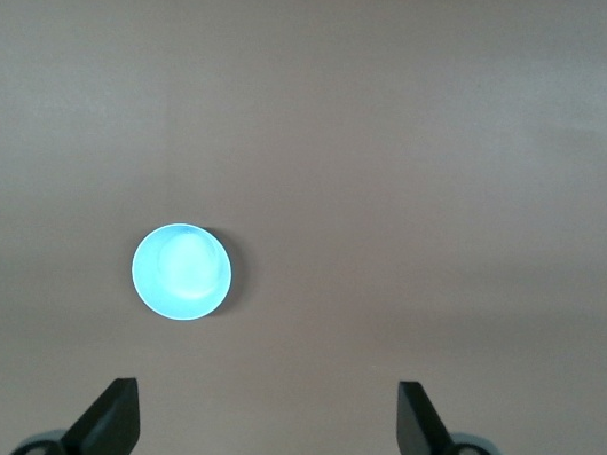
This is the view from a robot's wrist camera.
**How far would the fingers have to move in a straight line to touch the blue bowl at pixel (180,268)?**
43.8 cm.

